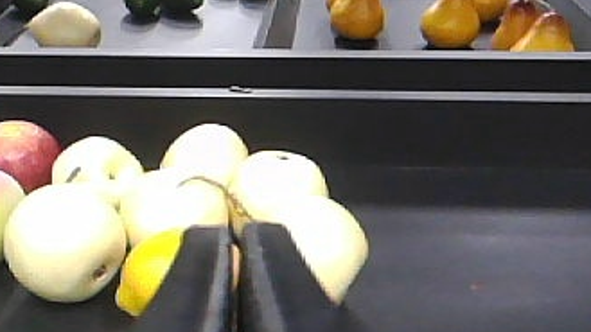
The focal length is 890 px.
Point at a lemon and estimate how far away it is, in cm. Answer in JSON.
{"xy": [148, 264], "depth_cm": 58.7}
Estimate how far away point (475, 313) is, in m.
0.627
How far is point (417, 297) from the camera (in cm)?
64.5
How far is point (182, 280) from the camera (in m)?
0.099
